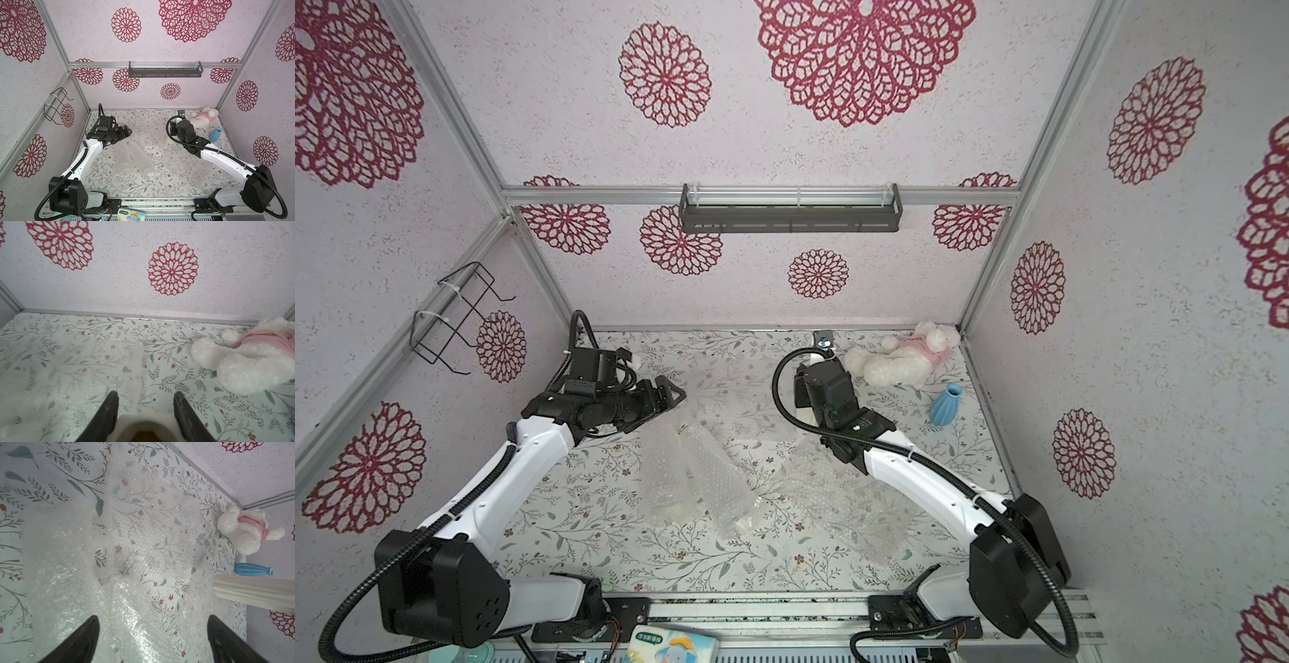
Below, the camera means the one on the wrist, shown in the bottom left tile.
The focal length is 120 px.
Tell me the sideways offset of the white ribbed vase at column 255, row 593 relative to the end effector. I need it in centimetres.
21.0 centimetres right
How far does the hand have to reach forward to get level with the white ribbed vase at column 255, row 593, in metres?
0.131 metres
